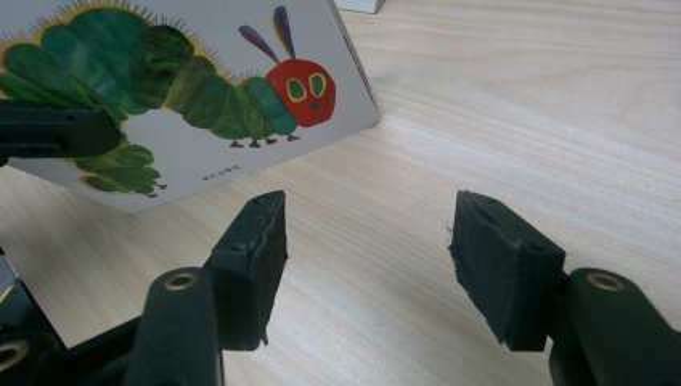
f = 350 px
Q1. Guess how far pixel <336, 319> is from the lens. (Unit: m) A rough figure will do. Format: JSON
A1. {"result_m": 0.16}

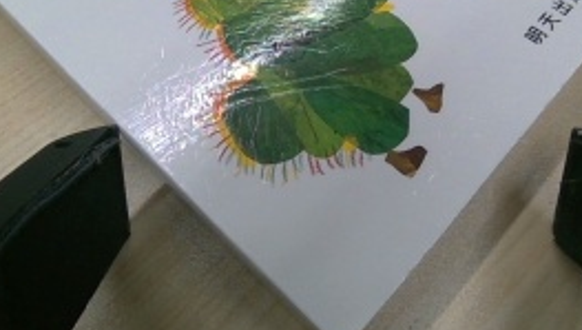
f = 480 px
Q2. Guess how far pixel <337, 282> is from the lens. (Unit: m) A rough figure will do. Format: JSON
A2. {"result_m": 0.08}

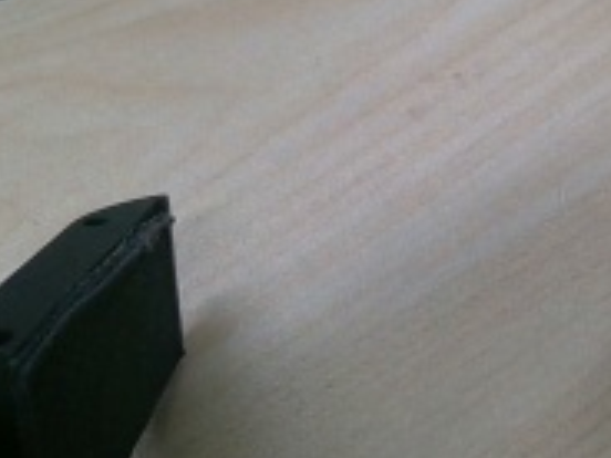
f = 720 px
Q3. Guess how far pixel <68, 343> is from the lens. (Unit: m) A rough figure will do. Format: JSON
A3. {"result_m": 0.07}

